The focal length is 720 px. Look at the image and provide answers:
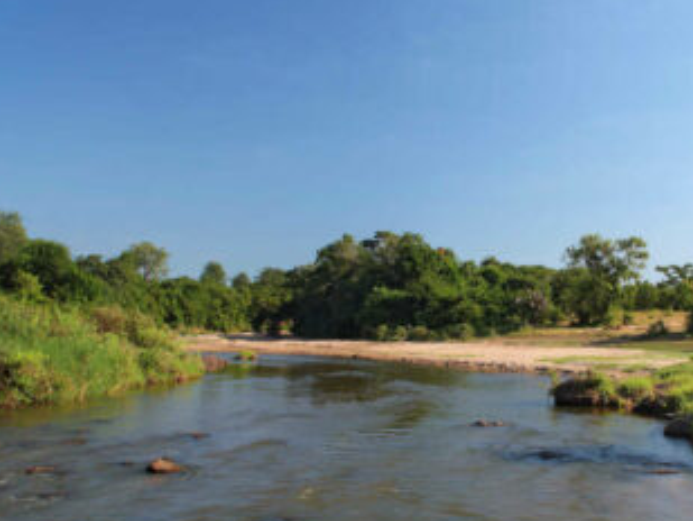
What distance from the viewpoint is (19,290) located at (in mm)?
42125

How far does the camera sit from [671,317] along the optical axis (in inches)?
2125

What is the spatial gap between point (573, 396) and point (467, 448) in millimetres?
7710

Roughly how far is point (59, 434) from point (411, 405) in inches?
392

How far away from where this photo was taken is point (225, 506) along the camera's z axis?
36.6 ft

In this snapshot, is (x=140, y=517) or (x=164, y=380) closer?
(x=140, y=517)

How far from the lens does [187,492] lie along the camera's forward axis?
39.6ft

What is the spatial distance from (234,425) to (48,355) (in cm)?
787

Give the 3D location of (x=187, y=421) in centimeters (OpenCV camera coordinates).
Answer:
(-397, 426, 2028)

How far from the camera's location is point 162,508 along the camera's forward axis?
11142 millimetres

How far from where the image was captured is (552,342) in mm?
50526

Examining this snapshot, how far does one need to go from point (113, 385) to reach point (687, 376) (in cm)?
1970

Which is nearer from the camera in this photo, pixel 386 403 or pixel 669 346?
pixel 386 403

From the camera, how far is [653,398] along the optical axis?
19.5 meters

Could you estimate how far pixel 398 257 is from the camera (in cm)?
6980

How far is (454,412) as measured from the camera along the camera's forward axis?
834 inches

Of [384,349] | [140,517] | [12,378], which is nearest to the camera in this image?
[140,517]

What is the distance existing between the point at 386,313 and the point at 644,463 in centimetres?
5177

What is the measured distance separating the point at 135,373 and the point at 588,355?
2368cm

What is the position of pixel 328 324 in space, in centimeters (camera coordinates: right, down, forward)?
(-122, 653, 7467)

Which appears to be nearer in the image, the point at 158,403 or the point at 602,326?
the point at 158,403

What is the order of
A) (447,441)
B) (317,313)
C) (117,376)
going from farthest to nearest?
(317,313) → (117,376) → (447,441)

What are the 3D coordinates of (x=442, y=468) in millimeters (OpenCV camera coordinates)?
(1853, 3889, 13309)
